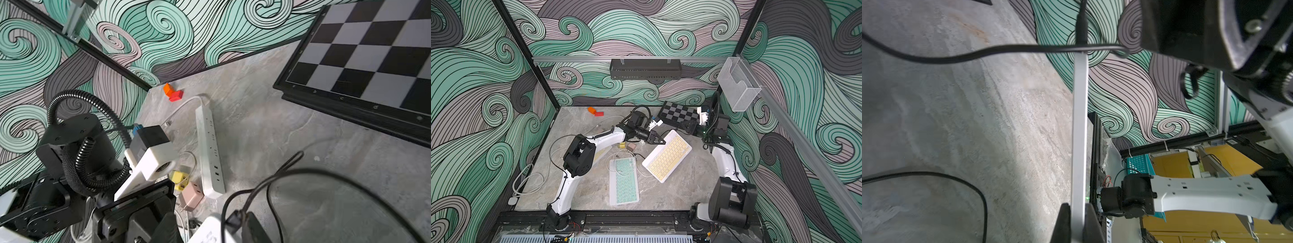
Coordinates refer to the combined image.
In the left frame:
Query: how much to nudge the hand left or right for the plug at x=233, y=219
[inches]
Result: Should be 0.9 inches to the right.
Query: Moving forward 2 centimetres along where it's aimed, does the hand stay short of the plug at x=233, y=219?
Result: Yes
